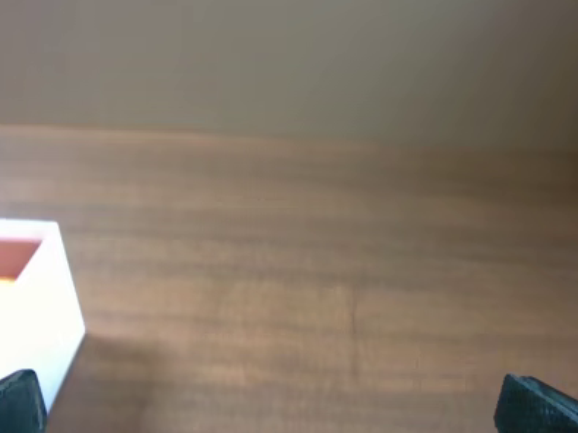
The z-distance from the camera to the spot at pixel (69,297) is 11.9 inches.
The depth of the spot at pixel (373,107) is 24.1 inches.
In this image, the spot at pixel (321,18) is behind the spot at pixel (429,422) by roughly 10.2 inches.
Looking at the spot at pixel (360,337) and the spot at pixel (517,269), the camera sits closer to the spot at pixel (360,337).
The camera is separated from the spot at pixel (375,268) by 16.3 inches.
The straight-line distance between the spot at pixel (429,422) and the spot at pixel (375,268) is 5.8 inches.
